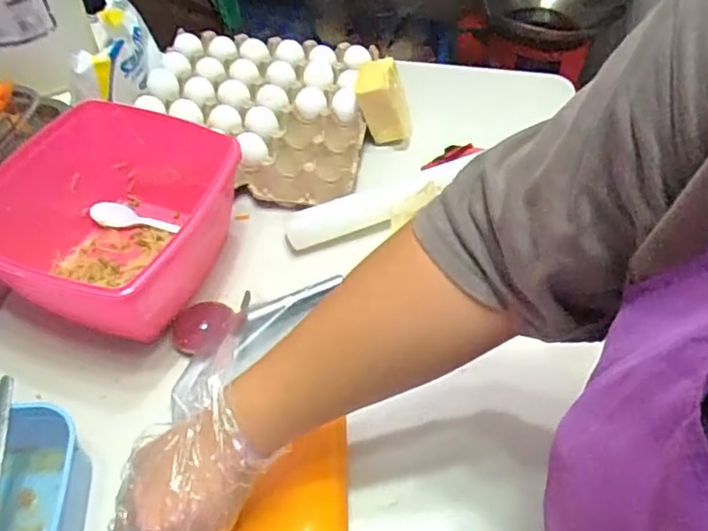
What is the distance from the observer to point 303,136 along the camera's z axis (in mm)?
698

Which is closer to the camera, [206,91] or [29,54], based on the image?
[29,54]

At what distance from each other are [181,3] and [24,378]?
28.91 inches

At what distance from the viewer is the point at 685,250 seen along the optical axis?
0.226 m

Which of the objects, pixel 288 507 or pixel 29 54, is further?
pixel 29 54

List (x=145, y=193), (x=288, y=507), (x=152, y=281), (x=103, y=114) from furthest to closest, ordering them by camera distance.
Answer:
(x=145, y=193) > (x=103, y=114) > (x=152, y=281) > (x=288, y=507)

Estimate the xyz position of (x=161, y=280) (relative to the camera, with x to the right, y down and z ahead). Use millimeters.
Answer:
(-164, 12, 490)

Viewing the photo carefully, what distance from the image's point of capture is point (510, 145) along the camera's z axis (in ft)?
1.070

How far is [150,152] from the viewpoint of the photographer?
2.055ft

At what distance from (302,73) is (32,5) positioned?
316 millimetres

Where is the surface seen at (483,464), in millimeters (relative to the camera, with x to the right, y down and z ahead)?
(109, 167, 484)

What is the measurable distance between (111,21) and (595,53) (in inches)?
36.74

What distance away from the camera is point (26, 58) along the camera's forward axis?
64.5 cm

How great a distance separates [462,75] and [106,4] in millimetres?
486

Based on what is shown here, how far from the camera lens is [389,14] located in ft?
5.754

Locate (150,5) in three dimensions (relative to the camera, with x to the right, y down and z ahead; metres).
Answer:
(-0.353, -0.449, 0.994)

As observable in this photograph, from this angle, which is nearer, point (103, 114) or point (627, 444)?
point (627, 444)

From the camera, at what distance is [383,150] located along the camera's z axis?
0.735 meters

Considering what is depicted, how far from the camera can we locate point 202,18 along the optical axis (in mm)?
1021

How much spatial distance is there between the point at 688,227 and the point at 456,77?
662mm

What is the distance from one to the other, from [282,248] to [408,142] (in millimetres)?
231

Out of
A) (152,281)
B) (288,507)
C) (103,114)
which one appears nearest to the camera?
(288,507)

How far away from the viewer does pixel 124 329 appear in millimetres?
523
